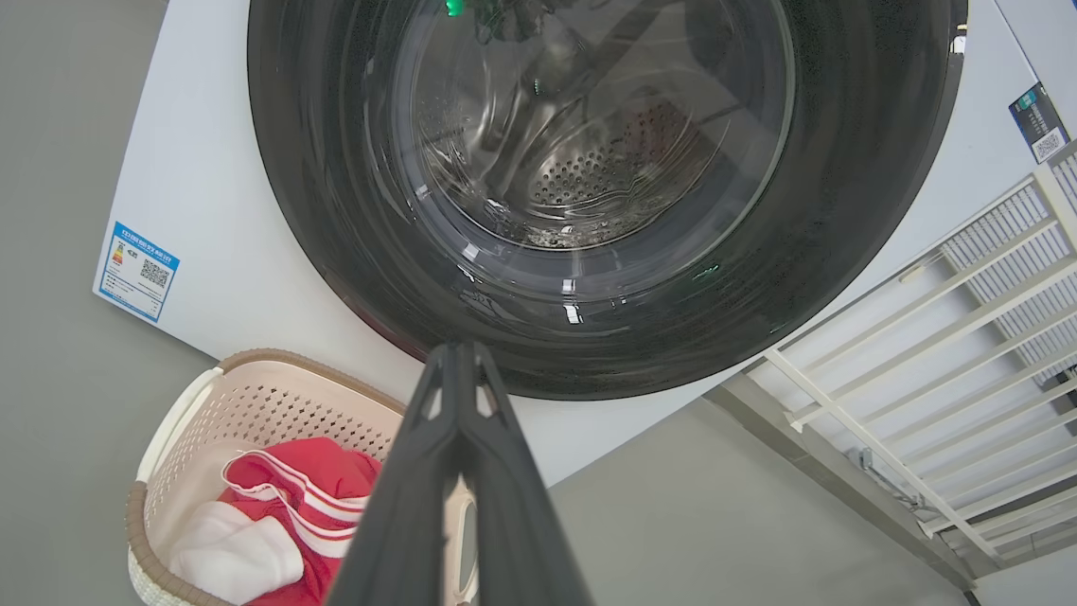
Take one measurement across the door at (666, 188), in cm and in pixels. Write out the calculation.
Physical span ≈ 46.0 cm
Endpoints: (272, 188), (922, 188)
Span in pixels = 922 − 272 = 650 px
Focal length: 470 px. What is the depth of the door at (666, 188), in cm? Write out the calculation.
Distance = focal length × physical span ÷ span in pixels = 470 × 46.0 ÷ 650 = 33.3 cm
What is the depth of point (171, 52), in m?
0.331
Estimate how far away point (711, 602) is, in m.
0.767
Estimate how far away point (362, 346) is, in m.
0.471
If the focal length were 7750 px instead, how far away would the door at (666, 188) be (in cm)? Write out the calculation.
Distance = focal length × physical span ÷ span in pixels = 7750 × 46.0 ÷ 650 = 548.5 cm
